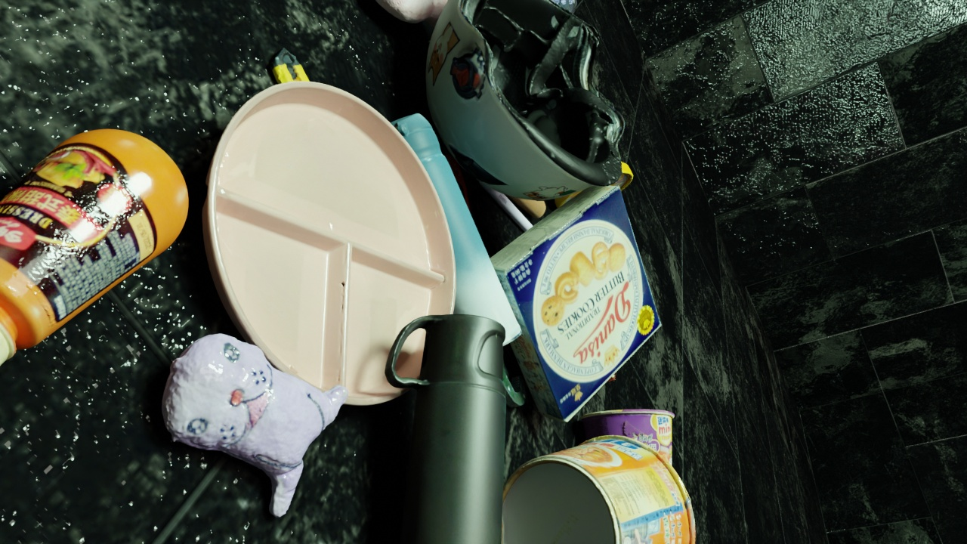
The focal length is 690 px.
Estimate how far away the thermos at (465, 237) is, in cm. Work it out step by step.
Edge pixels: (407, 115), (505, 344)
True size across the line of sight ≈ 22.2 cm
Size in pixels = √((505 - 407)² + (344 - 115)²) = 249 px
Distance = focal length · true size / size in pixels = 690 · 22.2 / 249 = 61.5 cm
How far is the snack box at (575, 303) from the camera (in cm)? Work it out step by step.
Edge pixels: (617, 186), (563, 420)
True size across the line of sight ≈ 25.0 cm
Size in pixels = √((617 - 563)² + (420 - 186)²) = 240 px
Distance = focal length · true size / size in pixels = 690 · 25.0 / 240 = 71.9 cm
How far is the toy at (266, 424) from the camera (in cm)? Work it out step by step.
Edge pixels: (172, 362), (316, 438)
True size across the line of sight ≈ 9.0 cm
Size in pixels = √((316 - 172)² + (438 - 362)²) = 163 px
Distance = focal length · true size / size in pixels = 690 · 9.0 / 163 = 38.1 cm
